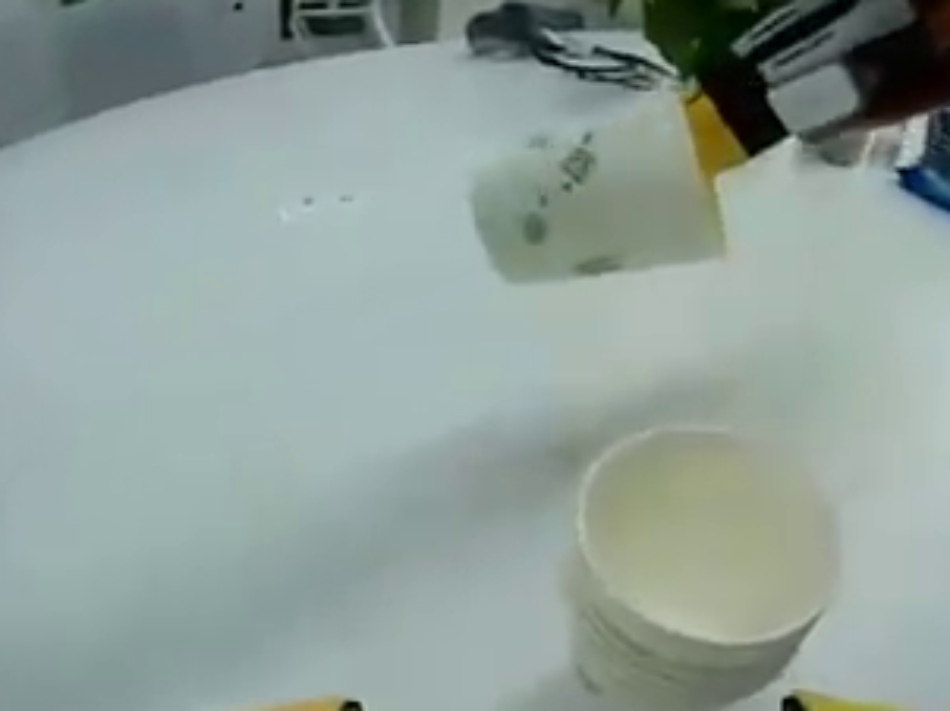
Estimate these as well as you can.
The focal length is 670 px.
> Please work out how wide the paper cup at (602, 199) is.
around 54 millimeters
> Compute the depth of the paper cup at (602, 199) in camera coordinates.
around 232 millimeters
